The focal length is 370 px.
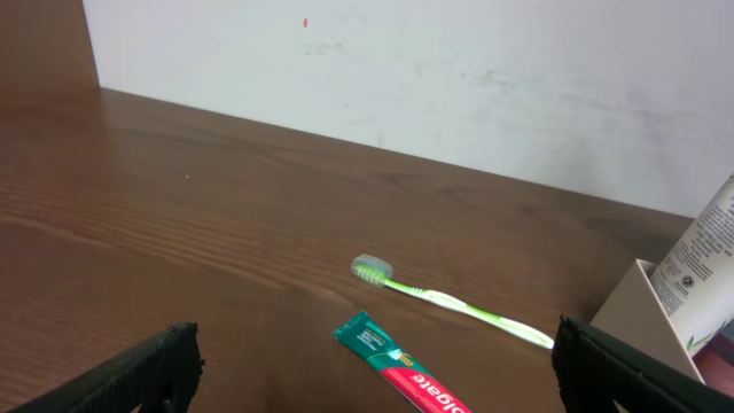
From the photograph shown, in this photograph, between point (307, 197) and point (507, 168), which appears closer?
point (307, 197)

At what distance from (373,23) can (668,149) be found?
481 mm

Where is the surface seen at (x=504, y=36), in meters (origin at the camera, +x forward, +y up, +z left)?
(0.515, 0.238, -0.187)

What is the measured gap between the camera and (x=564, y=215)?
21.26 inches

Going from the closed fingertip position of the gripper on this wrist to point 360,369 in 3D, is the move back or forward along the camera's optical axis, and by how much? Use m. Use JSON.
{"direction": "forward", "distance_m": 0.179}

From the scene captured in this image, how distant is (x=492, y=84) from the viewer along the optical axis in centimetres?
54.9

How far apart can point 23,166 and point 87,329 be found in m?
0.279

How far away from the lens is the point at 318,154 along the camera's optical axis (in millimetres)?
569

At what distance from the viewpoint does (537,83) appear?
0.539m

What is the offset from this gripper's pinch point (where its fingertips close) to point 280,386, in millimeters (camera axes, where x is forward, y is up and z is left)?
(158, -89, 60)

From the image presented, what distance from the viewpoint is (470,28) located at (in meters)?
0.516

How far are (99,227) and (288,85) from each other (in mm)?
349

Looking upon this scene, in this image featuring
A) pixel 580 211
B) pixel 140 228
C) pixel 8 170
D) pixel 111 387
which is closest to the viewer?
pixel 111 387

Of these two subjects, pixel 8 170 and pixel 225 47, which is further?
pixel 225 47

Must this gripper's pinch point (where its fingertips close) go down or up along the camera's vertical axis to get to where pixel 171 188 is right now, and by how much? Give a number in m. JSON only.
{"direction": "up", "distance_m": 0.055}

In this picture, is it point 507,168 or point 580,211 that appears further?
point 507,168

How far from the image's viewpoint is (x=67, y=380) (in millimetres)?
233

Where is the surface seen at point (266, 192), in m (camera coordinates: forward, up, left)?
(0.457, 0.018, 0.126)

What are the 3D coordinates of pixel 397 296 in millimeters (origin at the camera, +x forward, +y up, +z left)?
(344, -82, -26)

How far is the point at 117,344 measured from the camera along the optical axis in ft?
0.848

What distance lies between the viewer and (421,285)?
14.30 inches

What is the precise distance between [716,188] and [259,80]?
74.1cm

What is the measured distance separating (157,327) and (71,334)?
54 millimetres

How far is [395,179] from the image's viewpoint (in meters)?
0.541

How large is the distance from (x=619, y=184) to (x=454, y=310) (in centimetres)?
43.5

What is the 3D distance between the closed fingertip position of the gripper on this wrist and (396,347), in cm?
19.9

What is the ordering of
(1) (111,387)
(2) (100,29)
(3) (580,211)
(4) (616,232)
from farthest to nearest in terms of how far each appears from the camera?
(2) (100,29) → (3) (580,211) → (4) (616,232) → (1) (111,387)
